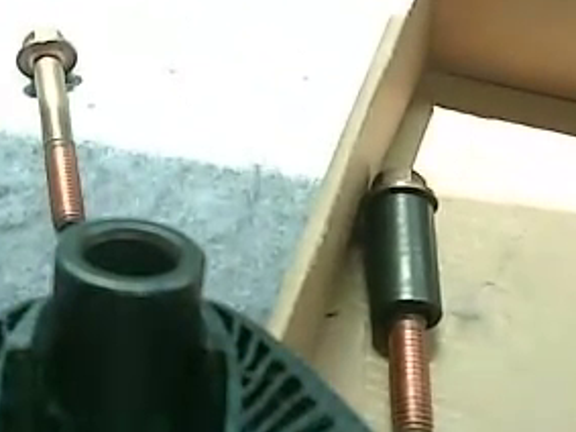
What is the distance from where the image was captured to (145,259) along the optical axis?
11.6cm

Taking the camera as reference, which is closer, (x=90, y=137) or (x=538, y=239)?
(x=538, y=239)

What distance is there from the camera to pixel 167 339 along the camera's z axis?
107 millimetres

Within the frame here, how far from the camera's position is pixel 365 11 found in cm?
32.6

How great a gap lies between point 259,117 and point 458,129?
0.06m

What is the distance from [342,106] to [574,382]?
0.353ft

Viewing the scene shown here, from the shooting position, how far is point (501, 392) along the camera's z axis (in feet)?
0.80

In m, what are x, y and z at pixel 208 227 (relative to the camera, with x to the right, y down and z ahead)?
(-0.023, 0.003, 0.270)

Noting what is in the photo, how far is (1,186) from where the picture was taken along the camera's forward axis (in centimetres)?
27.7

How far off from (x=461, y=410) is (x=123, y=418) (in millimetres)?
147

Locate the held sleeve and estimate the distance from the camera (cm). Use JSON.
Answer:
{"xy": [127, 414], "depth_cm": 10.8}

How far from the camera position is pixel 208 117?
0.30 meters

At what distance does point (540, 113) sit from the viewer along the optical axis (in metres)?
0.30

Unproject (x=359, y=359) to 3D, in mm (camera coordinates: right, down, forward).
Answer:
(18, 37, 247)

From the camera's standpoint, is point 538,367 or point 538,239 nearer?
point 538,367

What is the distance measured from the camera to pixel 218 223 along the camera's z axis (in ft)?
0.89
